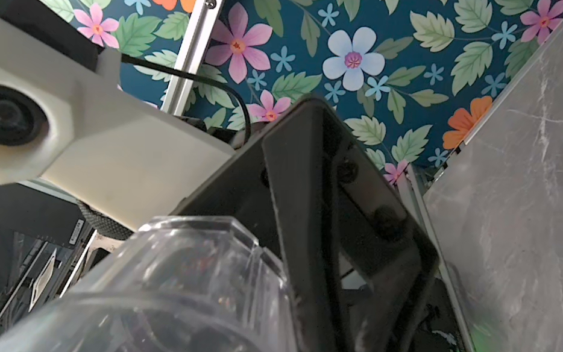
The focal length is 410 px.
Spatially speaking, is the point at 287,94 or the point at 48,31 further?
the point at 287,94

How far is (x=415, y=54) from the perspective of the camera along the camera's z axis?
581 millimetres

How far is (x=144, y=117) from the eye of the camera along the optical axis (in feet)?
0.457

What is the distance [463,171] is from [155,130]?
0.495m

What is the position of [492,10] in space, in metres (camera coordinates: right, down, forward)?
(0.285, -0.208, 0.539)

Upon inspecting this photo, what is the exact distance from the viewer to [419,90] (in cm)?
60.9

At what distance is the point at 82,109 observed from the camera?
129 mm

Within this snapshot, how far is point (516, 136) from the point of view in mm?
475

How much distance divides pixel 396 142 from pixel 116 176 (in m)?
0.573

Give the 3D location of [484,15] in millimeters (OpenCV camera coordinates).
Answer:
(277, -203, 544)

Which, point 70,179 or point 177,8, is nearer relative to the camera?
point 70,179

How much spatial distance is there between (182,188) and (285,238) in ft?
0.241

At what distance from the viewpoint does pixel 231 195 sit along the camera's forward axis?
0.136 metres

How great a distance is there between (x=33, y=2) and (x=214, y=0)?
0.423m

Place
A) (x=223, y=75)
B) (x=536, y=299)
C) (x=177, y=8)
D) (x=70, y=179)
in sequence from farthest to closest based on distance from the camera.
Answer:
(x=223, y=75)
(x=177, y=8)
(x=536, y=299)
(x=70, y=179)

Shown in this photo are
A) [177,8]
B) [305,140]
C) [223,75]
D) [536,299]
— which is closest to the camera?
[305,140]

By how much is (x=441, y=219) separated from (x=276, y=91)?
0.299 meters

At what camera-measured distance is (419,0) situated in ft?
1.772

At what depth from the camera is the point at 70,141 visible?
126 mm

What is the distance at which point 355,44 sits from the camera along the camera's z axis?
0.579m

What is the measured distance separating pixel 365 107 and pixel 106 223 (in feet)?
1.698

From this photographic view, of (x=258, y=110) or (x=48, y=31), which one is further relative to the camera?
(x=258, y=110)

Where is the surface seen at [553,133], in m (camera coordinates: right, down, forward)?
(0.295, -0.043, 0.427)
